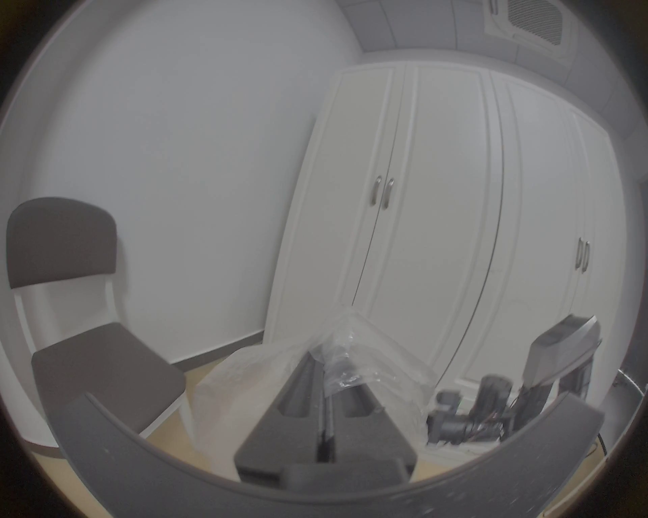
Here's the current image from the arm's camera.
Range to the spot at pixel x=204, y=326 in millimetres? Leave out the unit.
752
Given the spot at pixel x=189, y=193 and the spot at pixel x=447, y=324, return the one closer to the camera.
spot at pixel x=447, y=324
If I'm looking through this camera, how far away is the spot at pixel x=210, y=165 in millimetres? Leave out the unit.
574
